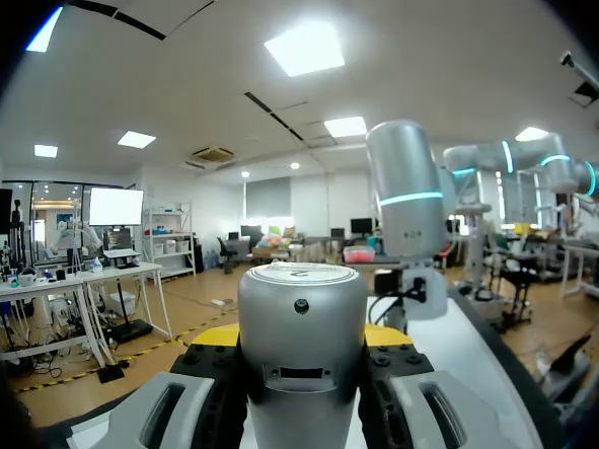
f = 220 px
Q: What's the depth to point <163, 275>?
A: 3748 mm
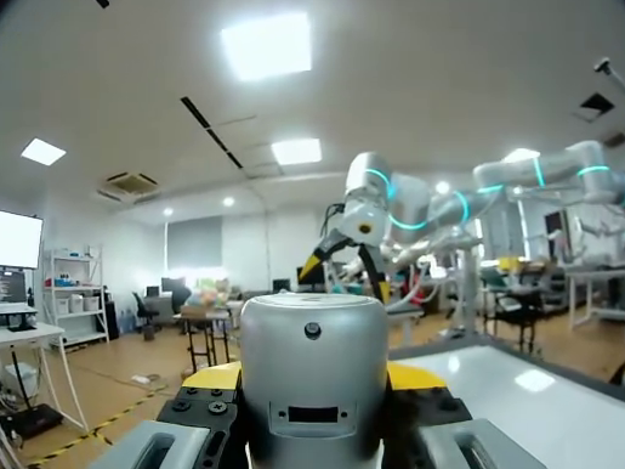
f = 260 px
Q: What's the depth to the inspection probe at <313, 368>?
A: 68 mm
